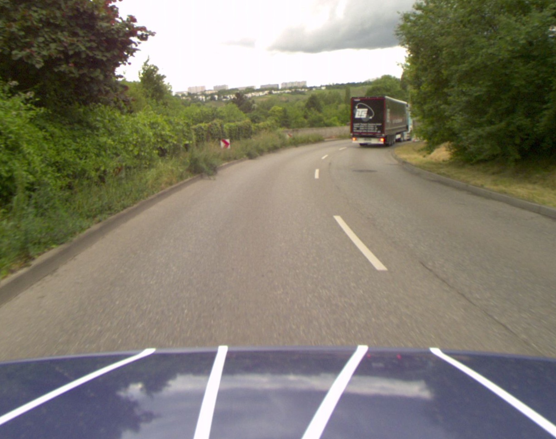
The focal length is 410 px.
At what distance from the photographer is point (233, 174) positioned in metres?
15.8

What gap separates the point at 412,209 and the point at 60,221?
6952 mm

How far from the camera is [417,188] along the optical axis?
40.6ft

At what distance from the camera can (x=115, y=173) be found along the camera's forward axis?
29.0 feet

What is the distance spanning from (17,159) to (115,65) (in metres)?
2.52

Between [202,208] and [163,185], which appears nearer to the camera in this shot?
[202,208]

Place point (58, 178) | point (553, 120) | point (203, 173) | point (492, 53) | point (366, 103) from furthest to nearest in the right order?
point (366, 103) → point (203, 173) → point (492, 53) → point (553, 120) → point (58, 178)

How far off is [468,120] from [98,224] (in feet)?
31.3

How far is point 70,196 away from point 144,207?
5.21 feet

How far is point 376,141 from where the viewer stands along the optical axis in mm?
31249

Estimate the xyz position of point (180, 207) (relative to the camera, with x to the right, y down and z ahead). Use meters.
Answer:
(-2.23, -0.28, 9.14)

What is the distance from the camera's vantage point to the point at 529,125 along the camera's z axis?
10.6m

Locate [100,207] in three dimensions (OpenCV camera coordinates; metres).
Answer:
(-3.14, -0.19, 6.98)

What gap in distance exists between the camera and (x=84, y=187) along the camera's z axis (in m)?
7.18

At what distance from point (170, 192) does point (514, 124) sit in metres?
8.55

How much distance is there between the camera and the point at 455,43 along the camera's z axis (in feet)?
34.4

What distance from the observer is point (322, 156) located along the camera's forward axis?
2500cm

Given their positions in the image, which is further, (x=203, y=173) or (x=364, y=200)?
(x=203, y=173)

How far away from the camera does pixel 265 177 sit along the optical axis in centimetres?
1490

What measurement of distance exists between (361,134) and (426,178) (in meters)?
17.6

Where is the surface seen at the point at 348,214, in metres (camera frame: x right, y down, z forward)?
(1.33, -0.16, 8.64)

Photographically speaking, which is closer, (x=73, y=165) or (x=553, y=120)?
(x=73, y=165)

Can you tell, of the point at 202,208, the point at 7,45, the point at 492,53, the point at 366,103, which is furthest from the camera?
the point at 366,103
